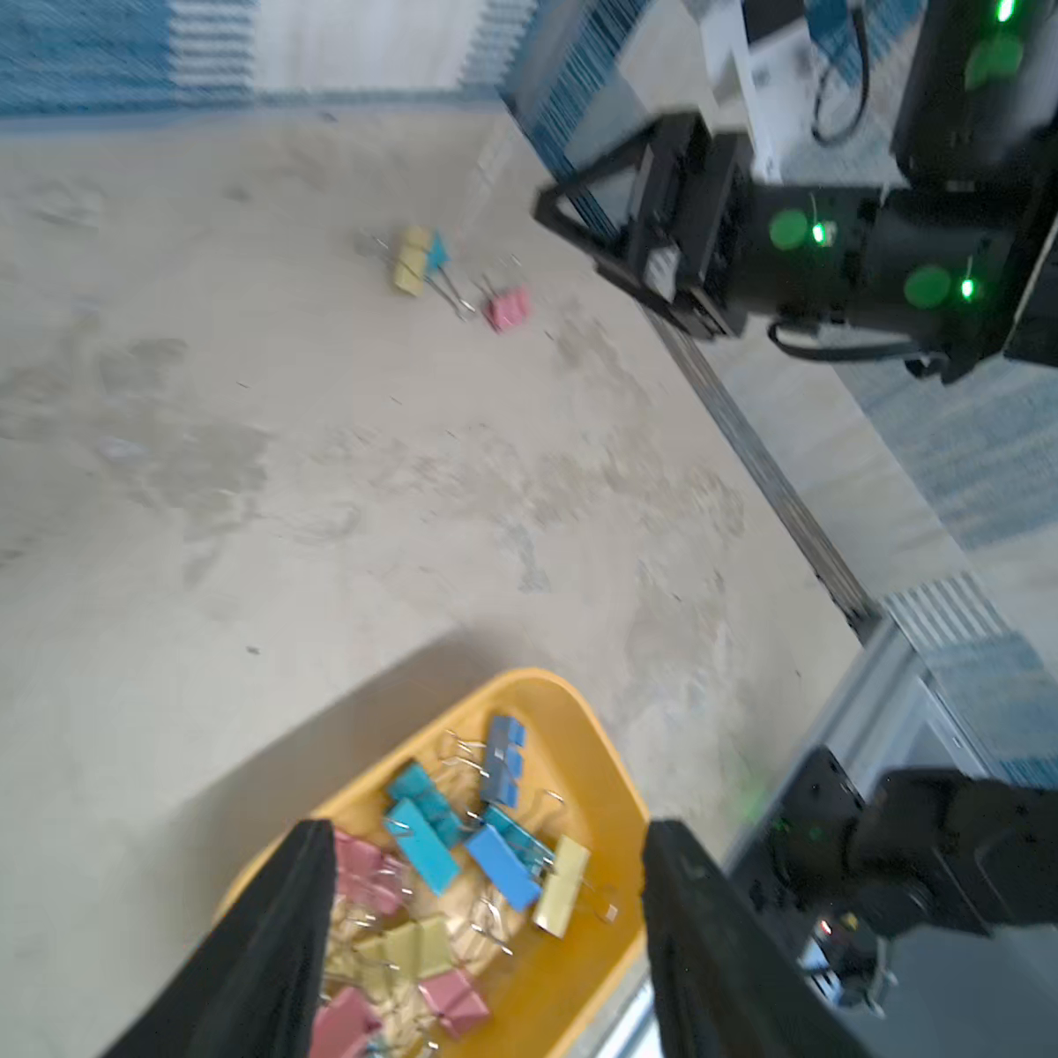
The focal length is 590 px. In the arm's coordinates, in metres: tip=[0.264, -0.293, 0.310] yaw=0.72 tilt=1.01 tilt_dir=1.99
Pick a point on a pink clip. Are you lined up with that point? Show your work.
Pink clip: pixel (342, 1023)
Spot straight below the gripper: (269, 842)
Offset right in the image ≈ 0.048 m
Offset up in the image ≈ -0.078 m
Image right, in the arm's axes = (cos(yaw), sin(yaw)) = (cos(0.72), sin(0.72)) = (0.752, 0.659)
Image up, in the arm's axes = (-sin(yaw), cos(yaw)) = (-0.659, 0.752)
Move = offset right × image right + offset up × image up = 0.048 × (0.752, 0.659) + (-0.078) × (-0.659, 0.752) = (0.087, -0.027) m
Target = tip + move = (0.264, -0.293) + (0.087, -0.027) = (0.351, -0.320) m
Length of the move = √(0.087² + (-0.027)²) = 0.091 m
Lined up (within 0.02 m)? 0.091 ≥ 0.02, so no
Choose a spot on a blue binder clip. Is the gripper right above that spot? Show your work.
Blue binder clip: pixel (507, 736)
Spot straight below the gripper: (269, 842)
Offset right in the image ≈ 0.141 m
Offset up in the image ≈ 0.059 m
Image right, in the arm's axes = (cos(yaw), sin(yaw)) = (cos(0.72), sin(0.72)) = (0.752, 0.659)
Image up, in the arm's axes = (-sin(yaw), cos(yaw)) = (-0.659, 0.752)
Move = offset right × image right + offset up × image up = 0.141 × (0.752, 0.659) + 0.059 × (-0.659, 0.752) = (0.067, 0.137) m
Target = tip + move = (0.264, -0.293) + (0.067, 0.137) = (0.331, -0.156) m
Length of the move = √(0.067² + 0.137²) = 0.153 m
Lined up (within 0.02 m)? 0.153 ≥ 0.02, so no
